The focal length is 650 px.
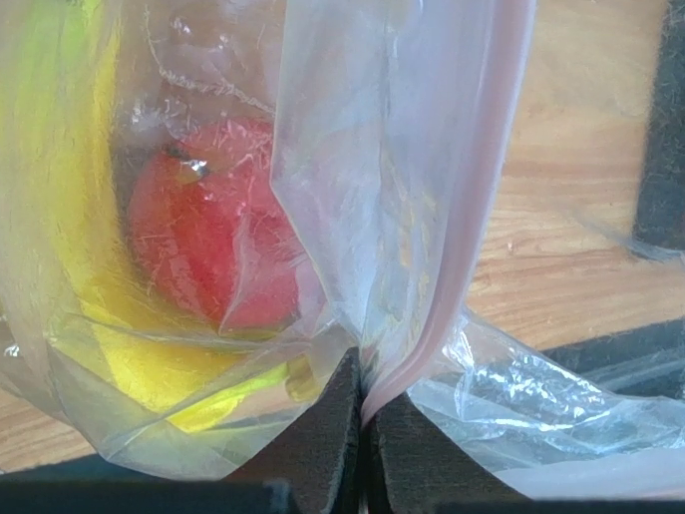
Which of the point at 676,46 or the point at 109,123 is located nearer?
the point at 109,123

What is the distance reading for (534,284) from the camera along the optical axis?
427 millimetres

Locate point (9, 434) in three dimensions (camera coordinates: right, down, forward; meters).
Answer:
(-0.136, 0.073, 0.266)

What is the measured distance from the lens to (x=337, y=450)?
0.289ft

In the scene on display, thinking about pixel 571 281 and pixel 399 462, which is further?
pixel 571 281

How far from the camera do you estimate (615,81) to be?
0.427 m

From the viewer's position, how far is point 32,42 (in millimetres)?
240

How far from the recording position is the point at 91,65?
252 mm

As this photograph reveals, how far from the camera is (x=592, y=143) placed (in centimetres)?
42.8

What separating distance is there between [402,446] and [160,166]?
0.206 meters

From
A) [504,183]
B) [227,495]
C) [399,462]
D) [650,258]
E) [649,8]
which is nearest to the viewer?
[227,495]

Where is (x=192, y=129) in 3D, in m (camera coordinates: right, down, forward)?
(-0.061, -0.052, 0.271)

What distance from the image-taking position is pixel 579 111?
1.357 feet

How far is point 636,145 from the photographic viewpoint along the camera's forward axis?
455 mm

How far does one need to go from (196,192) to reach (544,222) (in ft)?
0.794

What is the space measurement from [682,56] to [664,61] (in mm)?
20

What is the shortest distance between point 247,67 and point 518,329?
0.845 ft

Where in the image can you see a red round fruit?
(216,224)
